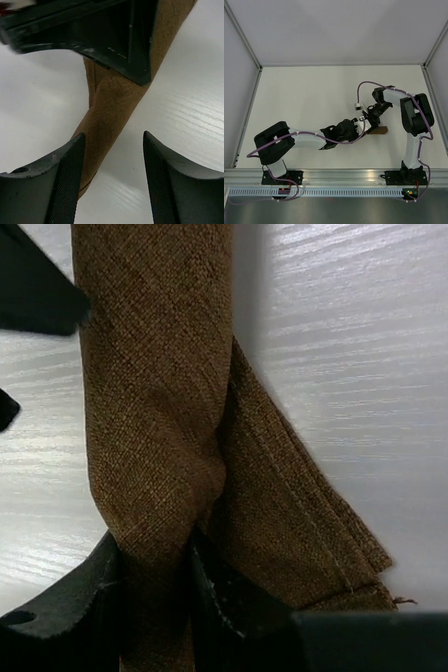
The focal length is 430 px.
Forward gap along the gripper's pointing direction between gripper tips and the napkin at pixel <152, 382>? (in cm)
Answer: 1.3 centimetres.
